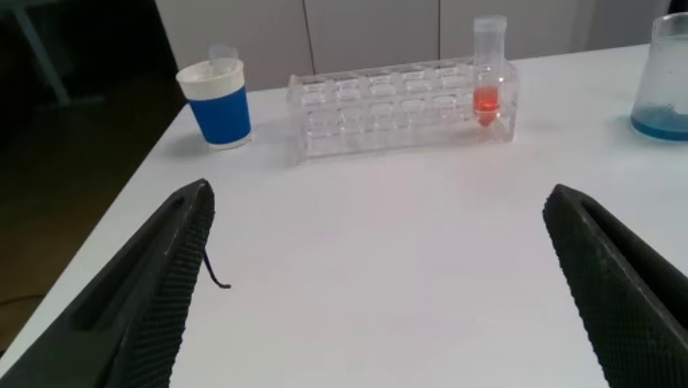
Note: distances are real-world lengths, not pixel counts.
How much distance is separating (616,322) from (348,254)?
0.272m

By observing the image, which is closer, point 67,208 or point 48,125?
point 67,208

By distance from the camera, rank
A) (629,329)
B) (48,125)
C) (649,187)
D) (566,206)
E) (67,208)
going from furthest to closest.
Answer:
(48,125) → (67,208) → (649,187) → (566,206) → (629,329)

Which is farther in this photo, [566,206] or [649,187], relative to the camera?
[649,187]

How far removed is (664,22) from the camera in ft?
1.375

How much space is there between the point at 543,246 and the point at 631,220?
7.8 cm

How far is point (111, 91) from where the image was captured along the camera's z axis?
328.1 cm

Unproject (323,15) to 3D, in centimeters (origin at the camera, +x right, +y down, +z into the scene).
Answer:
(-5.9, -52.4, 129.5)

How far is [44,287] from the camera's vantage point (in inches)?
60.72

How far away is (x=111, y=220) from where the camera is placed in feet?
1.423

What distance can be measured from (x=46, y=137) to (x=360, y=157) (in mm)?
2963

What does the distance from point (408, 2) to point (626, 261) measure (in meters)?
1.338

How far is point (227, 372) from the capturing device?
0.274 meters

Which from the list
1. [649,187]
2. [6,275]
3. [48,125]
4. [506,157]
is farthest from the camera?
[48,125]

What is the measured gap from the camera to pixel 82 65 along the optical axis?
11.074 feet

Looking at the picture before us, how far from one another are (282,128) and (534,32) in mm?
898

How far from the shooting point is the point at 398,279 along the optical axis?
0.324 meters

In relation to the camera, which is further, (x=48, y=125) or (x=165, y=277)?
(x=48, y=125)

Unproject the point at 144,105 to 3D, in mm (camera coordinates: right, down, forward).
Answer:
(-1372, -606, 2976)

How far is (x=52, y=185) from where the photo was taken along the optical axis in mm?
2191

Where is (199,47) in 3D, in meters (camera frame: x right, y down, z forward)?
(-0.406, -0.409, 1.224)

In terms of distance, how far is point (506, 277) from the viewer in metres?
0.313

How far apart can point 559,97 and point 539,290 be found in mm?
335
